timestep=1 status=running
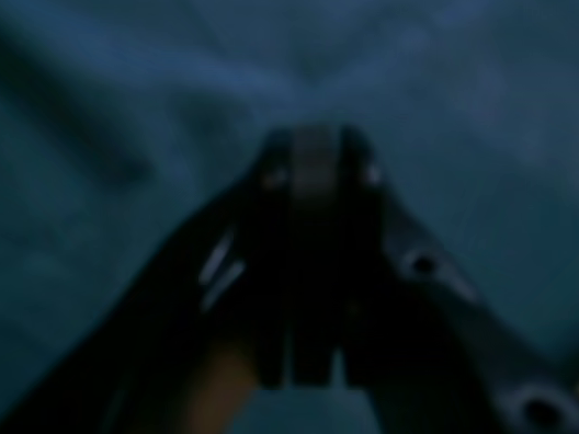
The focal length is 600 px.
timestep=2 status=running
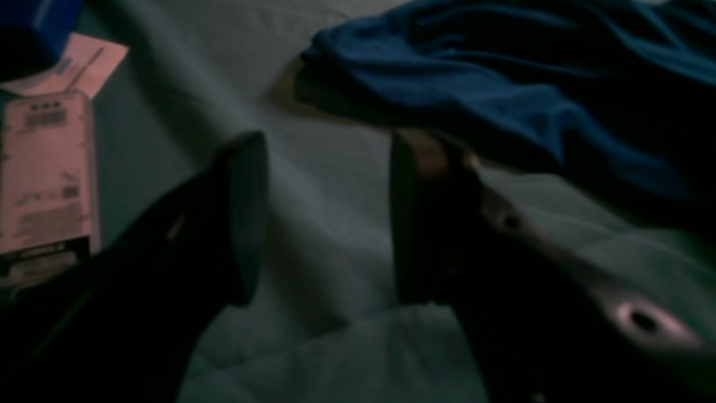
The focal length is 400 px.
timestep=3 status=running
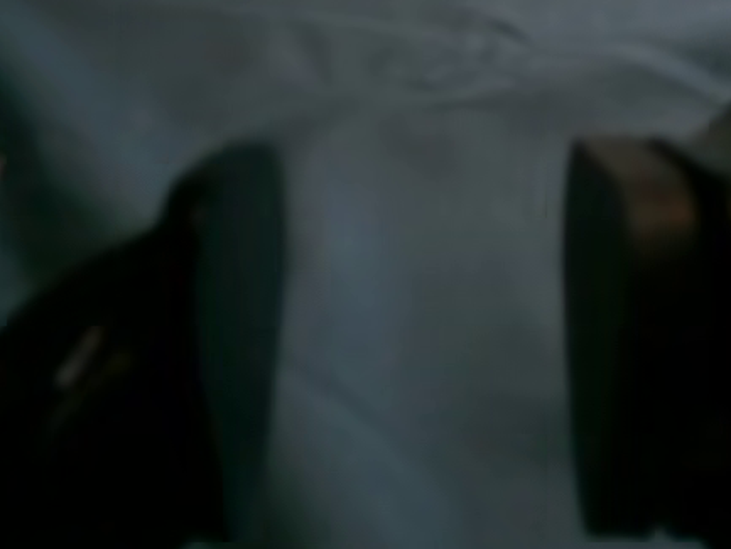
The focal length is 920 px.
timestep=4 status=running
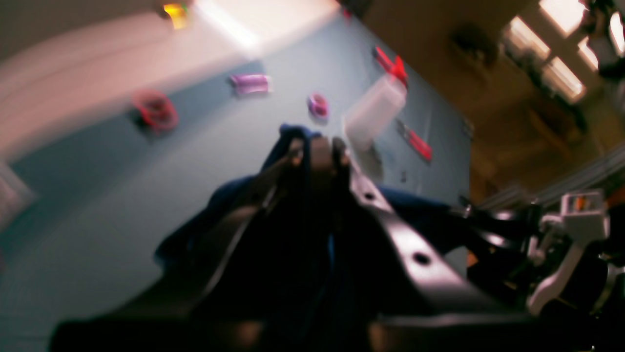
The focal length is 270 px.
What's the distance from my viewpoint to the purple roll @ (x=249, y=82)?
About 53.2 cm.
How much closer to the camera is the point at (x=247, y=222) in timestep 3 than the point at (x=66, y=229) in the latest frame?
17.0 cm.
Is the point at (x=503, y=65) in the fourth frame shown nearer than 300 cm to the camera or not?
Yes.
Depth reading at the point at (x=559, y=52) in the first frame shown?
About 28.6 cm.
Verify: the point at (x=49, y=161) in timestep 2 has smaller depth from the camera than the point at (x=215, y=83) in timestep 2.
Yes.
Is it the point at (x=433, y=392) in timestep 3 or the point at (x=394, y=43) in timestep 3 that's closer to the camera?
The point at (x=433, y=392) in timestep 3.
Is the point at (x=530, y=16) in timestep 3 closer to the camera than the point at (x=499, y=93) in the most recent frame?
Yes.
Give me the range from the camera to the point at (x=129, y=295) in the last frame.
About 27.6 cm.
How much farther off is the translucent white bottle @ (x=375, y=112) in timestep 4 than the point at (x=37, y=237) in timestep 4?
About 31.1 cm.
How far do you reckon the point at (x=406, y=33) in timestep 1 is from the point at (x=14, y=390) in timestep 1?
About 24.9 cm.
